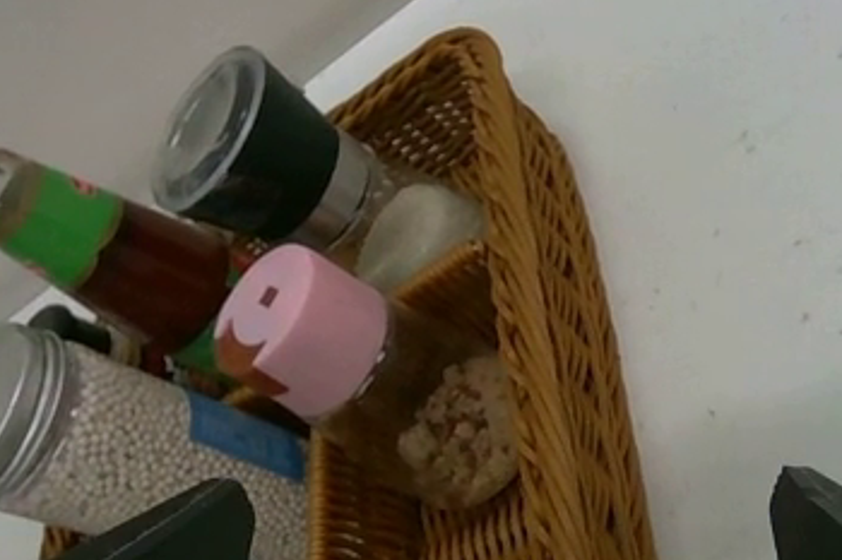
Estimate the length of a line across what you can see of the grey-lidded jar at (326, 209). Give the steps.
Real span ~ 10.3 cm
Edge pixels: (176, 105), (417, 273)
Span in the image = sqrt((417 - 176)**2 + (273 - 105)**2) = 294 px
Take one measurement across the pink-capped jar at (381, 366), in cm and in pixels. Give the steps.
Real span ~ 5.1 cm
Edge pixels: (340, 445), (411, 311)
Span in the image = sqrt((411 - 340)**2 + (445 - 311)**2) = 152 px
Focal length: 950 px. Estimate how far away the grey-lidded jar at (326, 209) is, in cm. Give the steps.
Distance = focal length * real span / span in the image = 950 * 10.3 / 294 = 33.3 cm
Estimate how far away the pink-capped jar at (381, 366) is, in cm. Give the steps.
Distance = focal length * real span / span in the image = 950 * 5.1 / 152 = 31.9 cm
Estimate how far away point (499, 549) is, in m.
0.34
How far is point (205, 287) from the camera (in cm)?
36.5
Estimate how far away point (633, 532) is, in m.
0.30
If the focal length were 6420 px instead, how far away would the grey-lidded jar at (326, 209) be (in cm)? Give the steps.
Distance = focal length * real span / span in the image = 6420 * 10.3 / 294 = 224.9 cm
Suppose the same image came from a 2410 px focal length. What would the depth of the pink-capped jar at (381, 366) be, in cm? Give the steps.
Distance = focal length * real span / span in the image = 2410 * 5.1 / 152 = 80.9 cm
